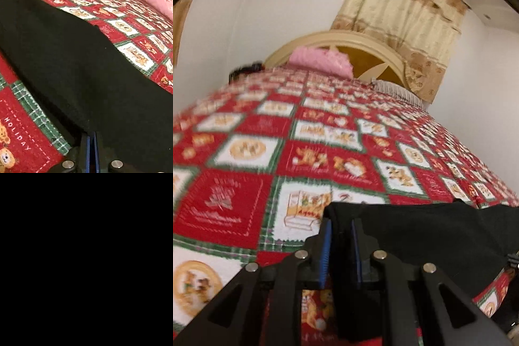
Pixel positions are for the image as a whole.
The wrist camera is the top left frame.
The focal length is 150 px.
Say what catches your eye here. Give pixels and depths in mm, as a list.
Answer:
- black pants (88, 76): 168 mm

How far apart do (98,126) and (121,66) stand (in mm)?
103

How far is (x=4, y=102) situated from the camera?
0.12 meters

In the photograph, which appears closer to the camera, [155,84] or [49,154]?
[49,154]

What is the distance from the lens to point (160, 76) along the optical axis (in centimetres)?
26.0

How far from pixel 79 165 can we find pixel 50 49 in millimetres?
144

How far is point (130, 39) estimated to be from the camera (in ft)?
1.09

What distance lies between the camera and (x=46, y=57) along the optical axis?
16.6 centimetres

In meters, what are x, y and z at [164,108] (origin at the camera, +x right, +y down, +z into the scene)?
(0.105, 0.028, 0.172)

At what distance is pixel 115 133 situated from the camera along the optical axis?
13.1cm

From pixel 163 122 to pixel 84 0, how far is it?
48.4cm

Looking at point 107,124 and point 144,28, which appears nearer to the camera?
point 107,124

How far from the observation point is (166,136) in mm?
142

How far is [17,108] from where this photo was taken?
0.12 meters

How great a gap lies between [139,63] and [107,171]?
23.5 cm

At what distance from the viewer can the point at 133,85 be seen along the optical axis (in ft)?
0.60

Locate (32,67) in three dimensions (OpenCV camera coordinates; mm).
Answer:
(-59, -22, 151)

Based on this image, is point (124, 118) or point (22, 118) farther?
point (124, 118)
